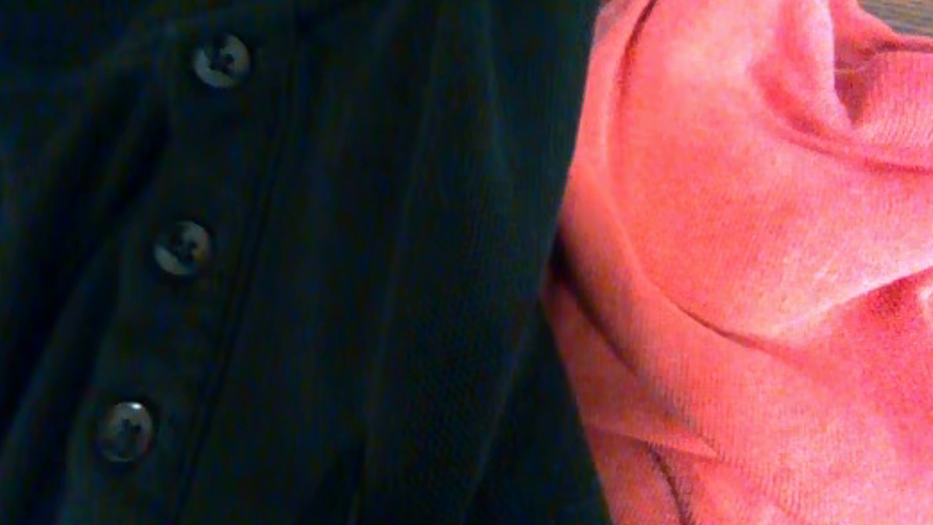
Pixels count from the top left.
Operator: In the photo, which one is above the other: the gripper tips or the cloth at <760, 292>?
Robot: The cloth at <760, 292>.
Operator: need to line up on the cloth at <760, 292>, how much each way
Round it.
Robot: 6 cm to the right and 3 cm up.
